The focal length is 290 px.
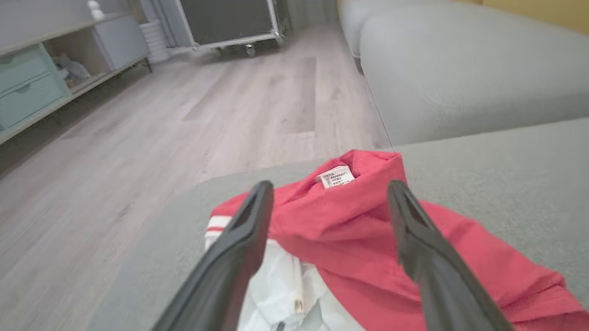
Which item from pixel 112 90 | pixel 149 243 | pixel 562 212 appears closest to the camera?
pixel 562 212

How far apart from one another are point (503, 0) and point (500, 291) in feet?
4.726

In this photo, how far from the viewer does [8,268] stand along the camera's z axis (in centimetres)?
93.8

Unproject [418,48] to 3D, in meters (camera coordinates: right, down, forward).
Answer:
(0.356, -0.338, 0.801)

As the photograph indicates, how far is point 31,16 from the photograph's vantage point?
2.009 meters

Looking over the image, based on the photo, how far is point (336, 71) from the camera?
1.842 metres

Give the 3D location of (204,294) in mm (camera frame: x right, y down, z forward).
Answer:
(-20, 28, 66)

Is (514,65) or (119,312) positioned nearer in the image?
(119,312)

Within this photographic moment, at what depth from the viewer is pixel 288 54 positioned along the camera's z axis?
237.4cm

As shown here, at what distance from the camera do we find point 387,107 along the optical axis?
0.850 metres

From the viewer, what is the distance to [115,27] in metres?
2.258

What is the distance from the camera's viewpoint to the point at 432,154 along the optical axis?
1.200 feet

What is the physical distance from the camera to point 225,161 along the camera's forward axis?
1.191m

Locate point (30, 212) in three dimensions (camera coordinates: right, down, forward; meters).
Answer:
(-1.004, 0.180, 1.177)

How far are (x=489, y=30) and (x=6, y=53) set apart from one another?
6.863 feet

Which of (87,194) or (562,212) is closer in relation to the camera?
(562,212)

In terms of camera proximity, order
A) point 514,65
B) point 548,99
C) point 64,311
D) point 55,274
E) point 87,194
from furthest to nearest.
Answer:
point 87,194 > point 55,274 > point 64,311 > point 514,65 > point 548,99

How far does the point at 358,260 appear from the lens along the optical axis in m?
0.199

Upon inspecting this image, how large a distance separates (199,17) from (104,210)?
5.983 ft

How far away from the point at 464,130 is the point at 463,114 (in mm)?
30

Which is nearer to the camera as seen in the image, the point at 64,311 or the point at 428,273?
the point at 428,273

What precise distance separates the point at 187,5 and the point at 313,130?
1.744m

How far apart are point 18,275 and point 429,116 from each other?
121.7 cm
